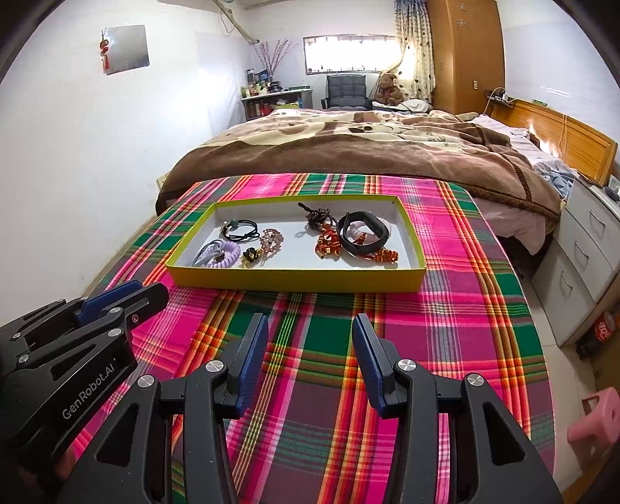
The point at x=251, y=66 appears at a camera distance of 85.7 inches.
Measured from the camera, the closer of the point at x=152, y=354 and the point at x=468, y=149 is the point at x=152, y=354.
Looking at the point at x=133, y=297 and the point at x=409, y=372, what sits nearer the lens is the point at x=409, y=372.
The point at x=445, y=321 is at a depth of 7.5 inches.
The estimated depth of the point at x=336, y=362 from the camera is 7.0 inches.
